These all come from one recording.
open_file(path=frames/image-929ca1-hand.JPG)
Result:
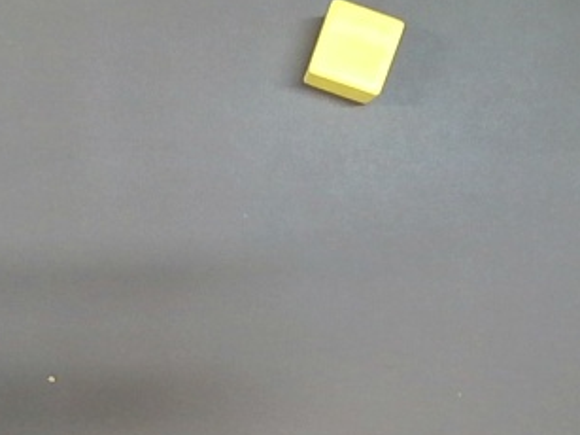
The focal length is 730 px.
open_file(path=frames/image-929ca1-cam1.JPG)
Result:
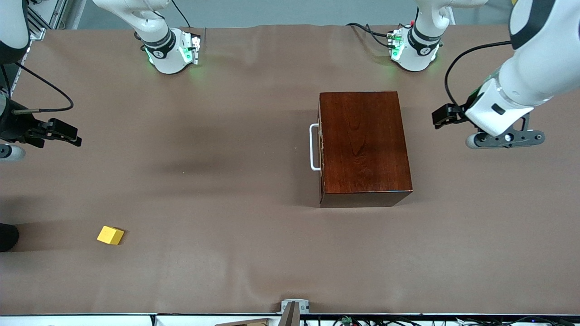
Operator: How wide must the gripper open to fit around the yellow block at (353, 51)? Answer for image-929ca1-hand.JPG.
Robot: About 5.2 cm.
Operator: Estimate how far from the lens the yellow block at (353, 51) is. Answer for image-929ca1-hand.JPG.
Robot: About 47.7 cm.
